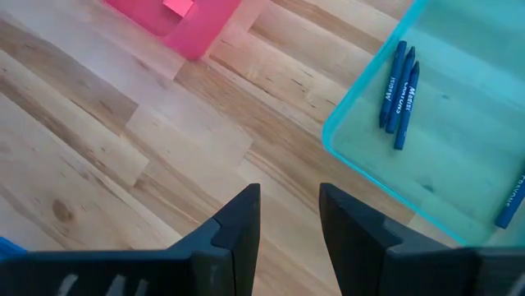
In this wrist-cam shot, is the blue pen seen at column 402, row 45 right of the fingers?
yes
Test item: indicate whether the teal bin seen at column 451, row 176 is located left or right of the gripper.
Right.
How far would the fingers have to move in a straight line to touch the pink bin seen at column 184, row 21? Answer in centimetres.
The gap is 20.4 cm.
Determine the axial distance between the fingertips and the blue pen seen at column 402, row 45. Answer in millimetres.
About 185 mm along the axis.
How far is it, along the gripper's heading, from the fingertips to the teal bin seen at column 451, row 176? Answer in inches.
Close to 5.1 in.
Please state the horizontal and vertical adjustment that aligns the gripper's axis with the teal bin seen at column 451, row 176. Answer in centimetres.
Move 16.3 cm right and 5.6 cm down.
